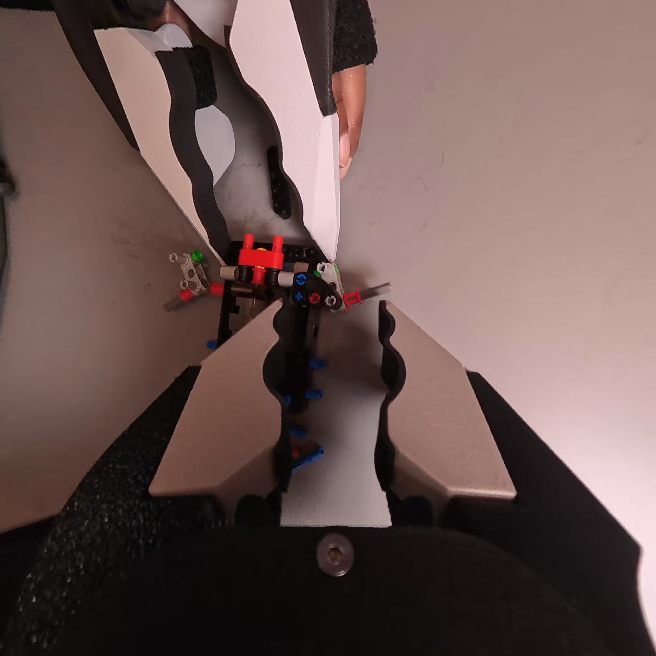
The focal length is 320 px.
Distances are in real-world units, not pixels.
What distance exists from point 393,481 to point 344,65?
14.8 centimetres

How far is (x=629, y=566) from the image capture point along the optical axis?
0.128 meters

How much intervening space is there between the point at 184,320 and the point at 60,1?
139 millimetres

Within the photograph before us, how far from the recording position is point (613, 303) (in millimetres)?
136

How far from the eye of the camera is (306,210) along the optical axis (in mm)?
141

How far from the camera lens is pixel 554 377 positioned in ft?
0.465

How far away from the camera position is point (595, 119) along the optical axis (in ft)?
0.462

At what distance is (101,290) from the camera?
0.722ft

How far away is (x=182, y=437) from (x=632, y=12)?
24.4 cm

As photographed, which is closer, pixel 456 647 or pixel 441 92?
pixel 456 647

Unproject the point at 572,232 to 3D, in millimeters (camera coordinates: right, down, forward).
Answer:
(112, -43, 142)

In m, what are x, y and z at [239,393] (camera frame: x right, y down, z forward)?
(-0.023, 0.018, 0.085)

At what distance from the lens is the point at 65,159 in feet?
0.767

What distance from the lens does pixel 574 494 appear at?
0.060m

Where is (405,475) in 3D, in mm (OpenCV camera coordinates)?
(17, 33, 69)

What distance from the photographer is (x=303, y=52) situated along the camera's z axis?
4.24 inches

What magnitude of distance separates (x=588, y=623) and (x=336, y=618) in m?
0.037

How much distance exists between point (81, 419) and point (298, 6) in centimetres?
25.8

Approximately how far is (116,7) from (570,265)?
205mm

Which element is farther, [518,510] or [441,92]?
[441,92]

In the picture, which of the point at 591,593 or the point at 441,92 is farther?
the point at 441,92
